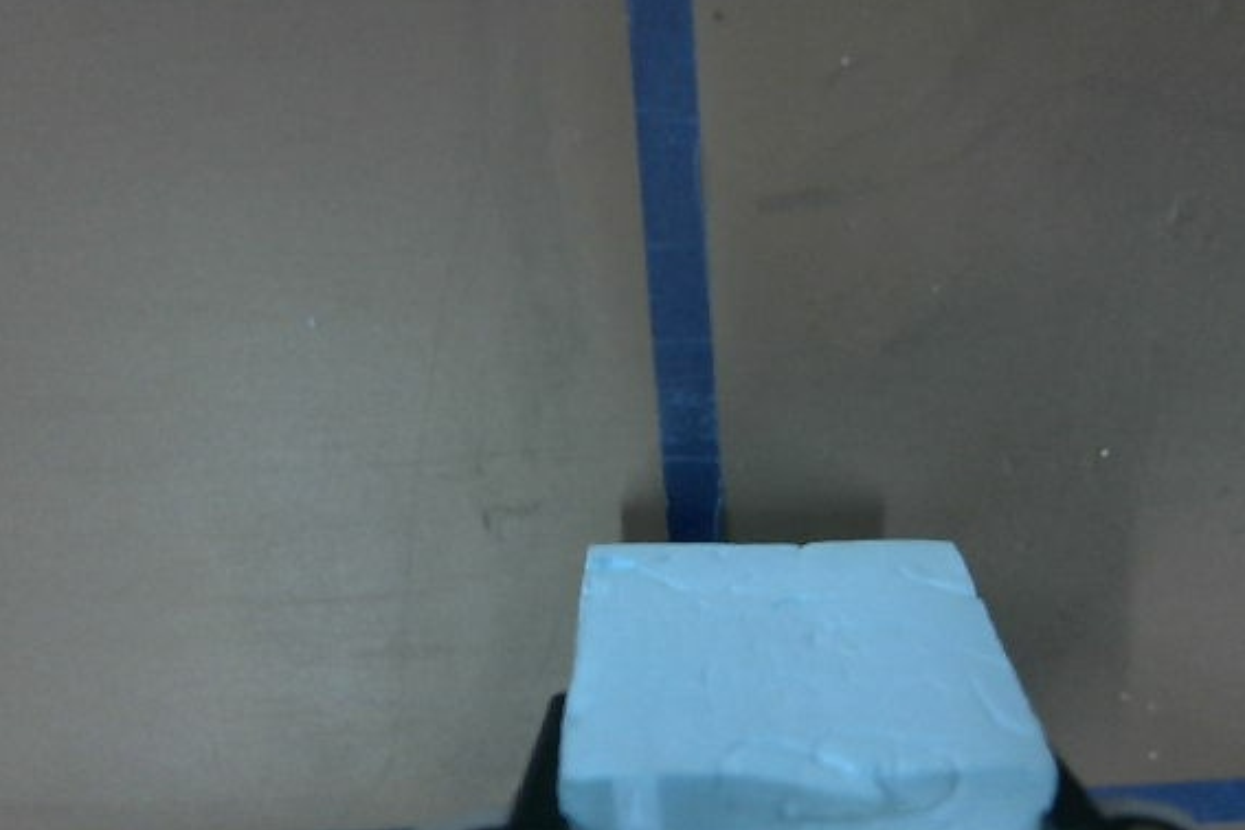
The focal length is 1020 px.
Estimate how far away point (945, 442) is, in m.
0.181
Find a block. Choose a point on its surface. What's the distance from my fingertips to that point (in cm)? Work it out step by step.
Where the fingertips would meet: pixel (780, 743), depth ≈ 16.0 cm
Block: pixel (800, 725), depth ≈ 12.2 cm
Forward = object depth - fingertip depth = 12.2 - 16.0 = -3.8 cm
Right of the fingertips ≈ 0.0 cm
Down from the fingertips ≈ -1.6 cm
Total distance = √(forward² + right² + down²) = √((-3.8)² + 0.0² + (-1.6)²) = 4.1 cm
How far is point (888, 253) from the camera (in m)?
0.172
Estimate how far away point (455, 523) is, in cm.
18.6
